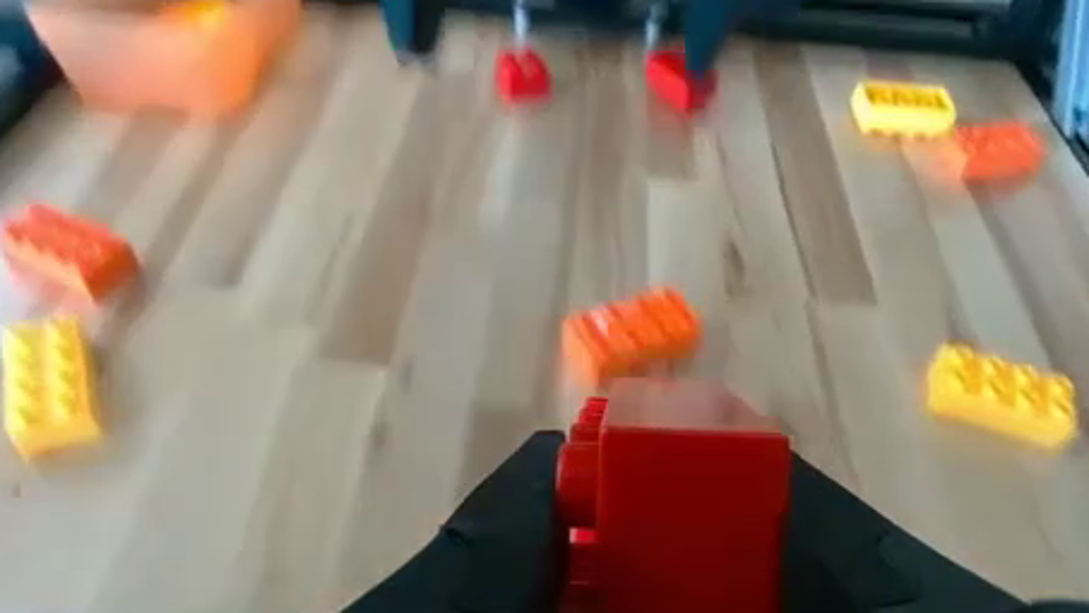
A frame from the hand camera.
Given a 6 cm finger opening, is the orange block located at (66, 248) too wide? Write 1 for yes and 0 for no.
0
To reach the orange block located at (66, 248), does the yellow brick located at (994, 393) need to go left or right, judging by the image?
Left.
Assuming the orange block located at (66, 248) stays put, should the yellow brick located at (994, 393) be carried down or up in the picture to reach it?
Up.
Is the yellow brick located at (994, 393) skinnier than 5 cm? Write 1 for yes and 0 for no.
1
